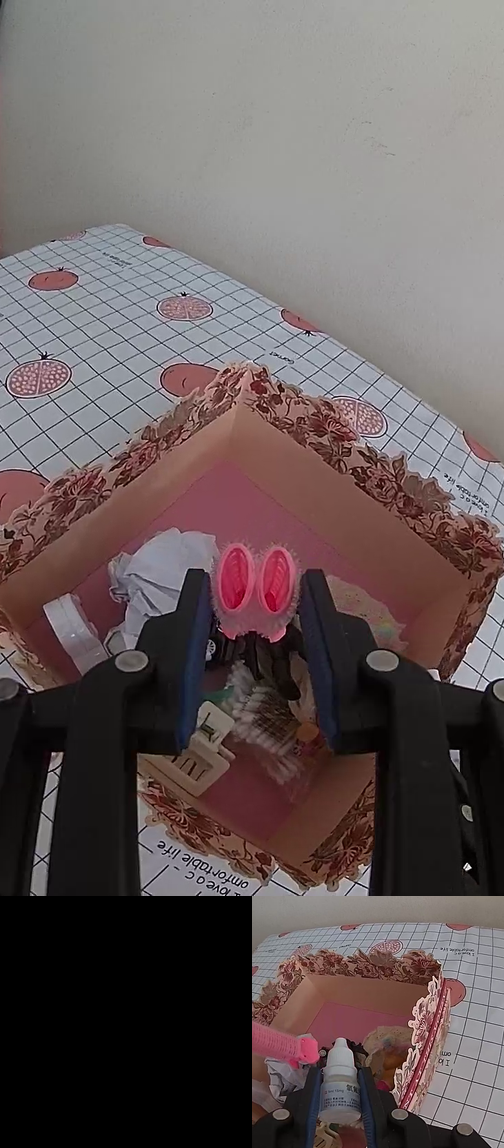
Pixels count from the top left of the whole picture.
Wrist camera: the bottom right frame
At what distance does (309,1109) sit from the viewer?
0.080m

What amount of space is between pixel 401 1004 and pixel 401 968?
0.216ft

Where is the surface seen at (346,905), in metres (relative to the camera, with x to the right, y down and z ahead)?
(-0.081, -0.348, 0.573)

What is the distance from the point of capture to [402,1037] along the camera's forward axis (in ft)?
0.713

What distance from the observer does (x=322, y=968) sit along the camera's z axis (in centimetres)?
30.6

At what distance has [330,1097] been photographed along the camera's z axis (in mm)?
107

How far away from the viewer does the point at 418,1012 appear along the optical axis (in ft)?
0.562

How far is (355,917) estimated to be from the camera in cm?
60.1

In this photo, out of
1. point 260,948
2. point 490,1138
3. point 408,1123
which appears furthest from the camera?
point 260,948

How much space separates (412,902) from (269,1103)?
53.2cm

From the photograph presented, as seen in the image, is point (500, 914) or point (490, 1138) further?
point (500, 914)

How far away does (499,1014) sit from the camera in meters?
0.276

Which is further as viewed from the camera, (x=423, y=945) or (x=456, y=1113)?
(x=423, y=945)

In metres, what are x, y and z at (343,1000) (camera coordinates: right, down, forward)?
(-0.057, -0.037, 0.354)

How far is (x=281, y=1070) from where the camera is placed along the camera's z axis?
8.98 inches

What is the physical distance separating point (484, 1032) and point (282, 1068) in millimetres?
262

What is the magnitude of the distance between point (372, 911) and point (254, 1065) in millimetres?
506
